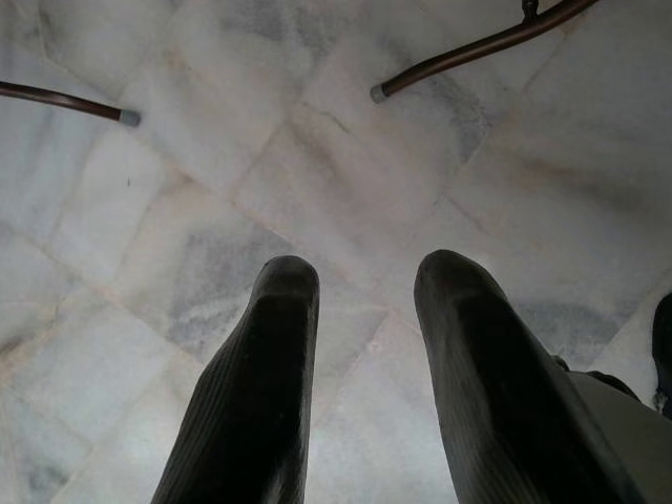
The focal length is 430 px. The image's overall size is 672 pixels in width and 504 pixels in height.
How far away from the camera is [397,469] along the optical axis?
0.642 meters

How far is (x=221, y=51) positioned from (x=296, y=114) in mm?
175

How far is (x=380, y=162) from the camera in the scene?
665mm

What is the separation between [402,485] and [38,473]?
2.037 feet

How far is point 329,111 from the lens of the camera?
68.1 cm

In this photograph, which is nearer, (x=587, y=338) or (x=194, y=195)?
(x=587, y=338)

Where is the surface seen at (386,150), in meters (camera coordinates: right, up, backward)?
(0.073, 0.156, -0.665)

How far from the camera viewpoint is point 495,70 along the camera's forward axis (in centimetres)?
64.5

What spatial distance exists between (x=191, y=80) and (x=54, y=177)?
303 millimetres

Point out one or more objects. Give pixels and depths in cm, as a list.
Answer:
- floor (347, 179): 67.1 cm

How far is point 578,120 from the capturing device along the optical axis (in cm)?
62.6

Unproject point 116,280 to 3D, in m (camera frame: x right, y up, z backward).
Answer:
(-0.379, -0.051, -0.722)

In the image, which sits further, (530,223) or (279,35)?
(279,35)

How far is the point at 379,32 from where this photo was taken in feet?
2.215

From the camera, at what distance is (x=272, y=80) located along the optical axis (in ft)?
2.287

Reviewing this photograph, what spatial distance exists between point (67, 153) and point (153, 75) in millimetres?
208

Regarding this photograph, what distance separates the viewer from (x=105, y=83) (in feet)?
2.446

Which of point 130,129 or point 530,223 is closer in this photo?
point 530,223
